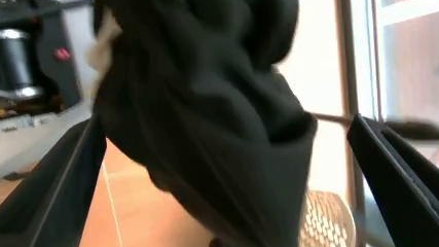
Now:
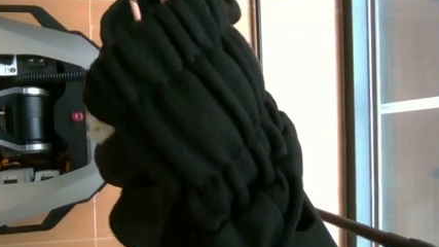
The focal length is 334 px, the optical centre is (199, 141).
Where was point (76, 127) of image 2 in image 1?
[63, 65]
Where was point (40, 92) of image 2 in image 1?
[20, 35]
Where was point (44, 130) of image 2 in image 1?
[32, 73]
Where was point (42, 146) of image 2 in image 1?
[33, 90]
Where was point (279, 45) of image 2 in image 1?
out of view
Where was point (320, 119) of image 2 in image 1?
[317, 28]
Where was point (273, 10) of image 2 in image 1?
out of view
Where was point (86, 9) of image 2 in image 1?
out of view
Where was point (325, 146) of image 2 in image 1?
[324, 56]
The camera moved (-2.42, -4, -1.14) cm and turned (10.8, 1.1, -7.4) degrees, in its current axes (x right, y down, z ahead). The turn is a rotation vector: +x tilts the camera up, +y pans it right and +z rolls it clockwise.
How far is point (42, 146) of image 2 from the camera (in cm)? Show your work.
Same point in image 1: (33, 90)
Lens distortion: small
Corrected for the turn = (33, 90) rotated by (-10.8, -1.1, 7.4) degrees = (32, 132)
Shift in y = 132 − 146 = -14 px
Pixels from centre = 132 − 141 = -9 px
Depth = (focal length × move down − pixels from centre × move ahead) ÷ shift = (334 × (-4) − (-9) × (-1.14)) ÷ (-14) = (-1336 − 10.26) ÷ (-14) = -1346.26 ÷ (-14) = 96.2 cm
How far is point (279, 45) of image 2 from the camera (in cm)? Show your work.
Same point in image 1: out of view, so can't triangulate
Depth ≈ 130.3 cm
